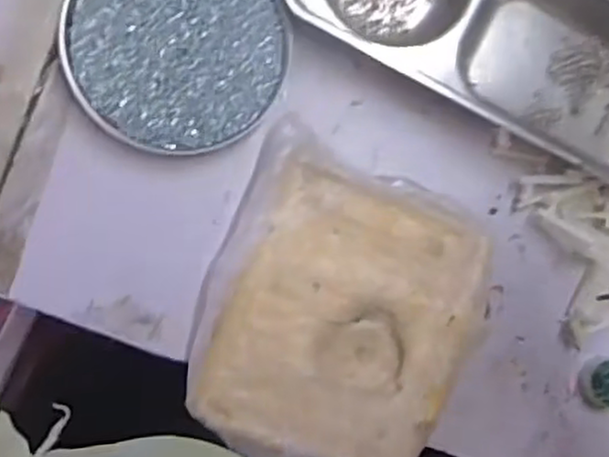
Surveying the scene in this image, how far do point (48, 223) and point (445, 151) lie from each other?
0.26 metres

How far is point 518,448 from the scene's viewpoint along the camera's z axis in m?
0.49

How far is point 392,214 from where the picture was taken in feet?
1.49

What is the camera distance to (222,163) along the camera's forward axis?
0.47 metres

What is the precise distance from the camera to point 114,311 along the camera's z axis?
0.46 metres

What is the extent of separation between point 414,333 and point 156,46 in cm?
24.4

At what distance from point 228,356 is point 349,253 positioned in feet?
0.33

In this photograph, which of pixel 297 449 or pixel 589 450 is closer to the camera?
pixel 297 449

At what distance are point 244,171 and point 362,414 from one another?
175 mm

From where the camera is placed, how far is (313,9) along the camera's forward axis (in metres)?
0.44

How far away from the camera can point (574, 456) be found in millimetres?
493

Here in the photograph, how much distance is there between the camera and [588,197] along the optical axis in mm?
484

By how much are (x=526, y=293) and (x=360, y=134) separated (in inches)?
6.26

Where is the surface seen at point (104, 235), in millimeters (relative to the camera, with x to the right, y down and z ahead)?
(-129, 5, 465)

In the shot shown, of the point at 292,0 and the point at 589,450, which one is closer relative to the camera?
the point at 292,0

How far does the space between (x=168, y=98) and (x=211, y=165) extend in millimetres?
50

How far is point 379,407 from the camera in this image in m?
0.46

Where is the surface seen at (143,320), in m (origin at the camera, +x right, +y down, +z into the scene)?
(-0.105, 0.060, 0.466)

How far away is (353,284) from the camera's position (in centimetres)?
45.4

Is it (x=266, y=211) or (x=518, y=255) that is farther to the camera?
(x=518, y=255)

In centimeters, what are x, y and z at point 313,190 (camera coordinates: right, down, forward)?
(0.6, -2.3, 44.9)
